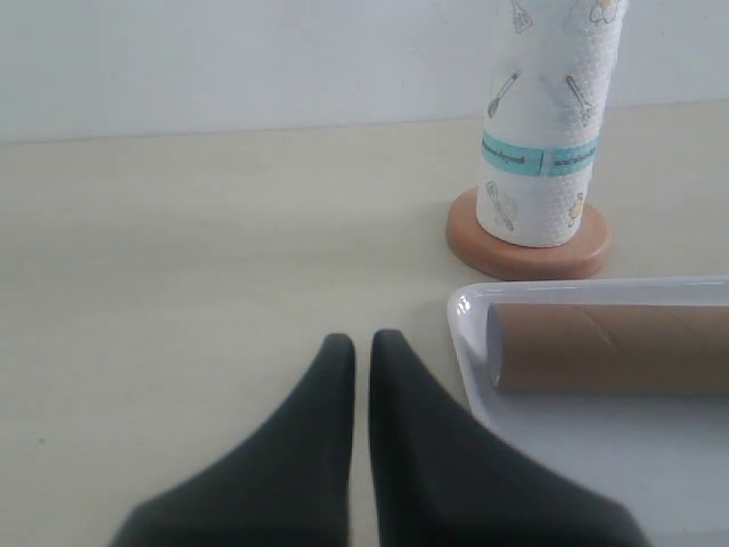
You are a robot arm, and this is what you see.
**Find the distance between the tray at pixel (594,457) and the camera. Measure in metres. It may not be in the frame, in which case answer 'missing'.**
0.30 metres

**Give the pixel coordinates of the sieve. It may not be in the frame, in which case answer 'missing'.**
missing

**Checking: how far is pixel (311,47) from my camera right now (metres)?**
0.62 metres

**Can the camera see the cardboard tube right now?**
Yes

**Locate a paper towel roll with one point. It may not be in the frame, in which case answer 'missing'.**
(550,125)

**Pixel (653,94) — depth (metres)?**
0.70 metres

